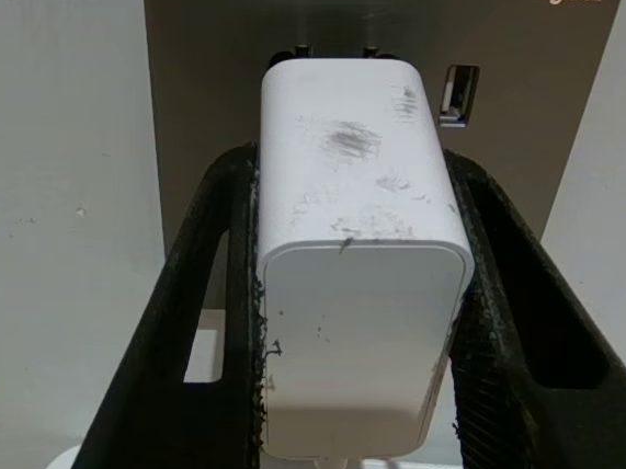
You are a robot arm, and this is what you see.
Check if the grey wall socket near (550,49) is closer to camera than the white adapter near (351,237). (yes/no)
no
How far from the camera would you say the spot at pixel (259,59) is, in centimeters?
13.0 centimeters
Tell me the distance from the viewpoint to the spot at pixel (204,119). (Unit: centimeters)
13.7 centimeters
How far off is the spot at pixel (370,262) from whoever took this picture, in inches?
3.8 inches
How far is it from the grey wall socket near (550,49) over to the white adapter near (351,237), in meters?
0.063 meters
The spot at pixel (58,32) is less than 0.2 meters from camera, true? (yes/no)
yes
